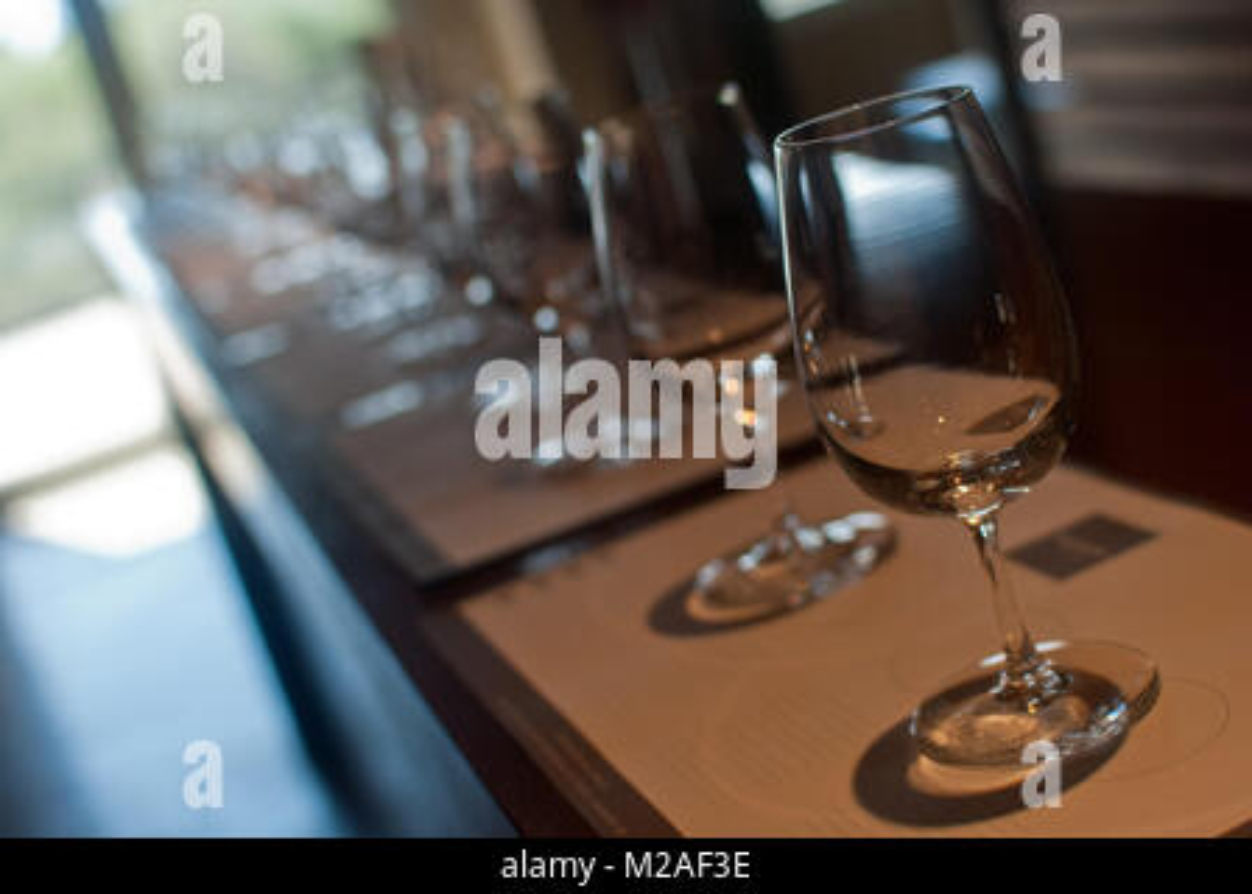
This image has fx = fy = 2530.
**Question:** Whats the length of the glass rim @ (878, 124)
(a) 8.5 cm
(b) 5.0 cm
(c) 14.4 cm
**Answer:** b

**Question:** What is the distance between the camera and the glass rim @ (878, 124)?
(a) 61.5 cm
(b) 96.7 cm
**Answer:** a

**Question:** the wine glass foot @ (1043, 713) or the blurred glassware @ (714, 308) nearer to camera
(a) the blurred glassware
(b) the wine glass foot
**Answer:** b

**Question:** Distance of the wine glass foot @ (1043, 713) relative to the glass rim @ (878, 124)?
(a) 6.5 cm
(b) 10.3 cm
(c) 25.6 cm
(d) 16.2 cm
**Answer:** d

